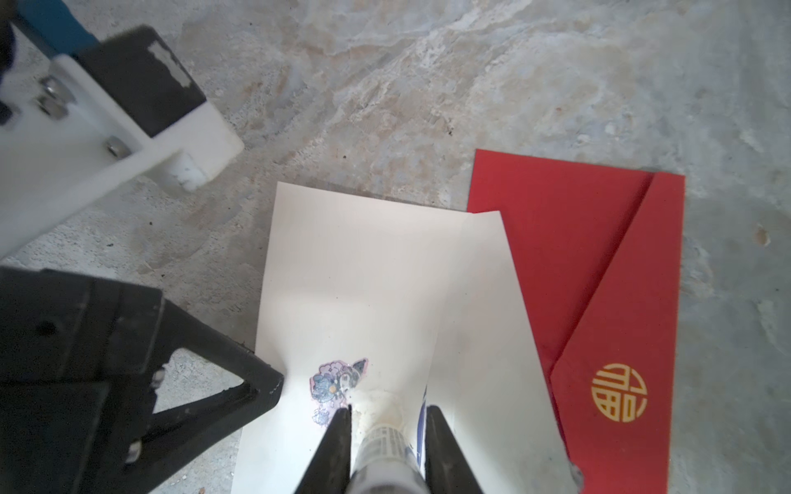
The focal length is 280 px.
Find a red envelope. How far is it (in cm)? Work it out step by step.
Location: (591, 222)
Opposite edges: (562, 433), (578, 163)
Span in pixels = √((578 - 562)² + (433 - 163)²) = 270 px
Real span ≈ 13.7 cm
Distance from the camera = focal length × real span / span in pixels = 280 × 13.7 / 270 = 14.2 cm
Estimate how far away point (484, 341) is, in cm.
14.7
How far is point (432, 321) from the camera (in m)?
0.151
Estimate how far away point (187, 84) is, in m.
0.104
